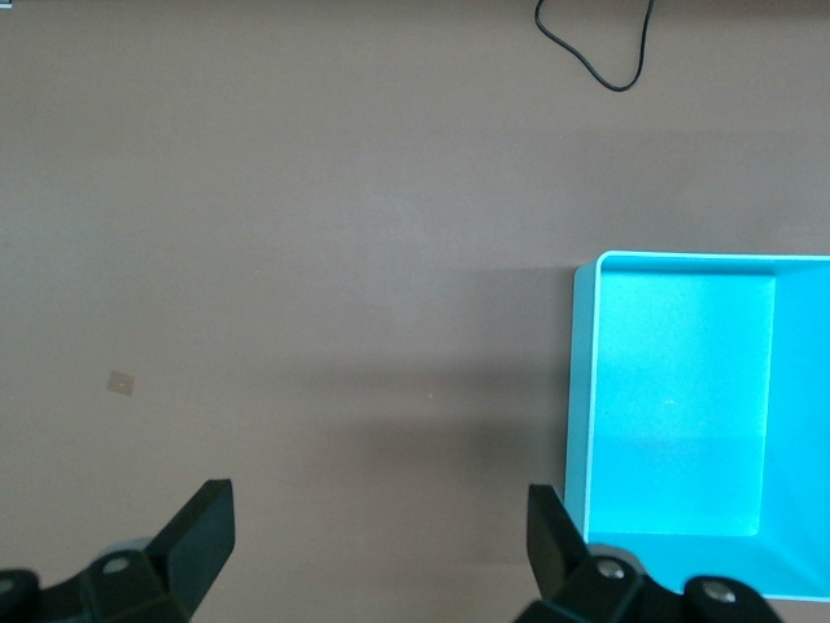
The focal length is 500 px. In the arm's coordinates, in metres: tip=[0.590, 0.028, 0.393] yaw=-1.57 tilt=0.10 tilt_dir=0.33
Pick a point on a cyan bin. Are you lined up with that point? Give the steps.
Cyan bin: pixel (579, 390)
Where the gripper would land: (417, 360)
Error right in the picture ~ 0.166 m
Error up in the picture ~ -0.028 m
Picture right, in the arm's axes = (cos(yaw), sin(yaw)) = (cos(-1.57), sin(-1.57)) = (0.001, -1.000)
Picture up, in the arm's axes = (-sin(yaw), cos(yaw)) = (1.000, 0.001)
Move = error right * picture right + error up * picture up = 0.166 * (0.001, -1.000) + (-0.028) * (1.000, 0.001) = (-0.028, -0.166) m
Target = tip + move = (0.590, 0.028) + (-0.028, -0.166) = (0.562, -0.138) m
Distance to move = sqrt((-0.028)**2 + (-0.166)**2) = 0.168 m
Lined up (within 0.02 m)? 0.168 >= 0.02, so no
